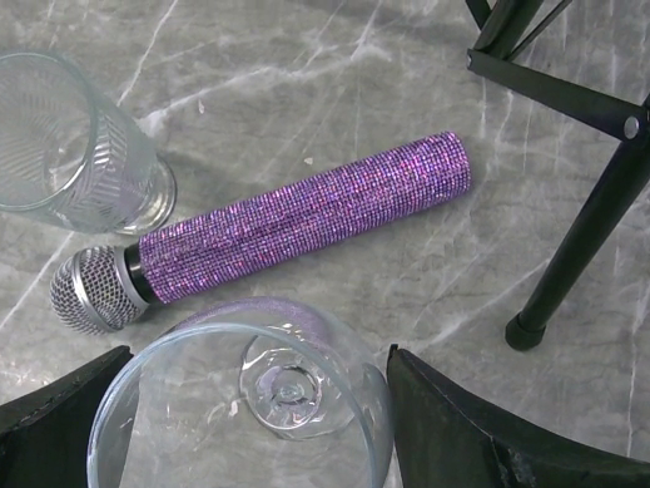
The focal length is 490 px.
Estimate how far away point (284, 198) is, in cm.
26.5
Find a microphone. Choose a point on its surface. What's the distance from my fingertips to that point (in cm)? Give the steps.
Where the fingertips would meet: at (260, 359), depth ≈ 14.9 cm
Microphone: at (103, 287), depth ≈ 26.4 cm
Ahead = object depth - fingertip depth = 26.4 - 14.9 = 11.5 cm
Right of the fingertips ≈ -8.9 cm
Down from the fingertips ≈ -2.4 cm
Straight-line distance = sqrt(ahead^2 + right^2 + down^2) = sqrt(11.5^2 + (-8.9)^2 + (-2.4)^2) = 14.7 cm
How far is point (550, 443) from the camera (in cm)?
7.9
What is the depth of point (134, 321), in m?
0.310
